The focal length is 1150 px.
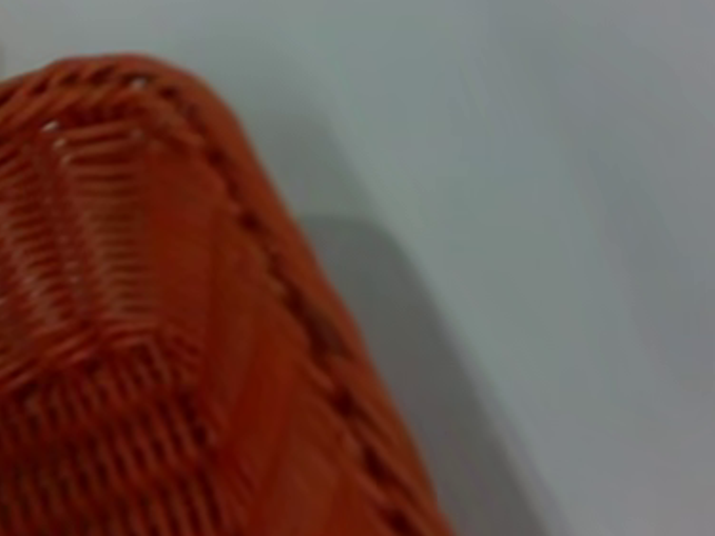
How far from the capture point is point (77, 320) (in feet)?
1.10

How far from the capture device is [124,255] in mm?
324

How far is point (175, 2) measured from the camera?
41.9 centimetres

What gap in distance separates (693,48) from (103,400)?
22.0 centimetres

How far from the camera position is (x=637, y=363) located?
13.33 inches

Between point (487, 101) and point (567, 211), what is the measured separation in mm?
49

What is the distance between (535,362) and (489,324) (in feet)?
0.06

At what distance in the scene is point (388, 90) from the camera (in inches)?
15.40

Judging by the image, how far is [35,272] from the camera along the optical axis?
1.046ft

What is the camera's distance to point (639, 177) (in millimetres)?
364

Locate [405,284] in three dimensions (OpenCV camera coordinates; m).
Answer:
(0.015, 0.005, 0.358)

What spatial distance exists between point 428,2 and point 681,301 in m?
0.14

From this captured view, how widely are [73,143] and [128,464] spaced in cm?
9.3

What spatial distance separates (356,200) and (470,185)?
0.04 m

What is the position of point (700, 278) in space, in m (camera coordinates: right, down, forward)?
(0.102, 0.003, 0.347)

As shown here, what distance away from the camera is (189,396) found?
0.33m

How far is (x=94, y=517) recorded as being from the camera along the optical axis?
0.32 metres

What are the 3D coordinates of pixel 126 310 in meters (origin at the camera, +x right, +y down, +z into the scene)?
(-0.068, 0.013, 0.337)

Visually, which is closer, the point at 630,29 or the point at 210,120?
the point at 210,120

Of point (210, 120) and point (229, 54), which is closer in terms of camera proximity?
point (210, 120)
